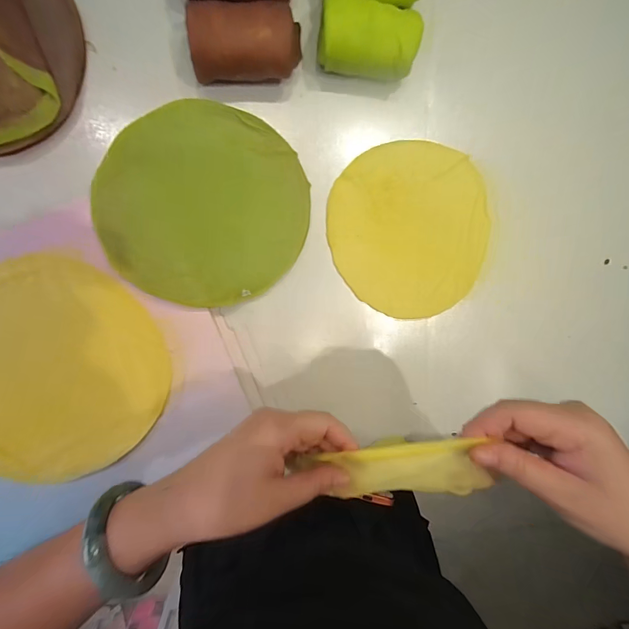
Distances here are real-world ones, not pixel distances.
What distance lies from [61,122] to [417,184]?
384 millimetres

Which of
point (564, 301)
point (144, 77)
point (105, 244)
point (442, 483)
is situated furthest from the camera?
point (564, 301)

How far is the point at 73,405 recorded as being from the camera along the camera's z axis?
0.321 m

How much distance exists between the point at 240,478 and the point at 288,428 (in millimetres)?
42

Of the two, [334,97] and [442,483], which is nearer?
[442,483]

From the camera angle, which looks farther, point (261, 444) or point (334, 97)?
point (334, 97)

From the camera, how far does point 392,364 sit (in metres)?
0.406

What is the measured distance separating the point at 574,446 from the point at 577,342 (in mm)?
308

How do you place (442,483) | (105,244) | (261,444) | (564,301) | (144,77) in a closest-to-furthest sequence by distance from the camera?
(261,444) < (442,483) < (105,244) < (144,77) < (564,301)

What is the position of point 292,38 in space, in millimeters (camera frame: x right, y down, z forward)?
(-22, -270, 315)

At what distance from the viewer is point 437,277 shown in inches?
15.76

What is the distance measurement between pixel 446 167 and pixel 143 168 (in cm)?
33.2

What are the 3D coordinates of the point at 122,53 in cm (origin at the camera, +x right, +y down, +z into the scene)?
(-19.9, -27.2, 33.1)

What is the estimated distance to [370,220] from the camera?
0.381 metres

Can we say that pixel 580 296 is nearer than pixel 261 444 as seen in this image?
No

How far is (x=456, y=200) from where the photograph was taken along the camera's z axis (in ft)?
1.295

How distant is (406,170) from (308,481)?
13.31 inches

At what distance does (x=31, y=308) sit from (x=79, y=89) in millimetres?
227

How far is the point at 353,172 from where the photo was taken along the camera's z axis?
370 millimetres

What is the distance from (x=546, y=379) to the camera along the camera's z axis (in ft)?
1.455

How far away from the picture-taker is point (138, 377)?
1.077 feet

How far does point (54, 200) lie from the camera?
1.062 feet

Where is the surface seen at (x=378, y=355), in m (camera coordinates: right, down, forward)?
(0.076, 0.049, 0.403)
